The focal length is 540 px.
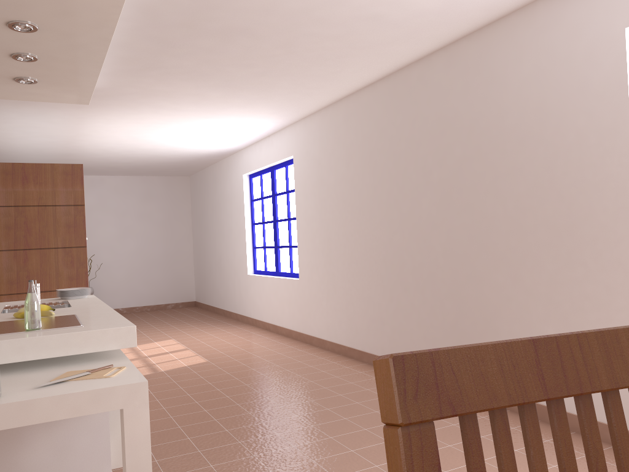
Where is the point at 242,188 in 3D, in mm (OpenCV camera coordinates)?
(-1030, -685, 7837)

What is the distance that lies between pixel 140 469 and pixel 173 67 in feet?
9.74

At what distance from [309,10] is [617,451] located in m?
3.10

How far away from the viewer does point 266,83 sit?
462cm

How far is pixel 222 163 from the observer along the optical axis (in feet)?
28.4

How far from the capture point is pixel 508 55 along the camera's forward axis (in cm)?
340

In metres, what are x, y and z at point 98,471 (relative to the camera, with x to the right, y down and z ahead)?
(-0.97, 1.06, 2.45)

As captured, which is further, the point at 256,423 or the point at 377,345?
the point at 377,345

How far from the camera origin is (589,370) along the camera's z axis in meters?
0.49

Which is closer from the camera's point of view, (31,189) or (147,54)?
(147,54)

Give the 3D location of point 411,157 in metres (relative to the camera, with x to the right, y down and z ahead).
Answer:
(0.77, -0.62, 4.32)

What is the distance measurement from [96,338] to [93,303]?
1.32m

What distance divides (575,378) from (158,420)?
3.60 meters

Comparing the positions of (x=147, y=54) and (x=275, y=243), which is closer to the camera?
(x=147, y=54)

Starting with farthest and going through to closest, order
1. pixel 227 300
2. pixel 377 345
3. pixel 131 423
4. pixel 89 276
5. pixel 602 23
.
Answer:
pixel 89 276 → pixel 227 300 → pixel 377 345 → pixel 602 23 → pixel 131 423

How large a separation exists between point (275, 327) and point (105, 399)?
494cm

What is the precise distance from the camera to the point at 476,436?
0.46 m

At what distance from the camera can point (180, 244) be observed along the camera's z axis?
1037 cm

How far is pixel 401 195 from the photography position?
14.6 ft

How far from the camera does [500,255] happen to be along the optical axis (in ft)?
11.6

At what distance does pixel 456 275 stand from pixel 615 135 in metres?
1.46

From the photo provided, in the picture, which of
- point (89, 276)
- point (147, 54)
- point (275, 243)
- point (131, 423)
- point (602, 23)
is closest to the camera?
point (131, 423)

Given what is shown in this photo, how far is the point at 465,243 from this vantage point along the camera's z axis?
3812mm
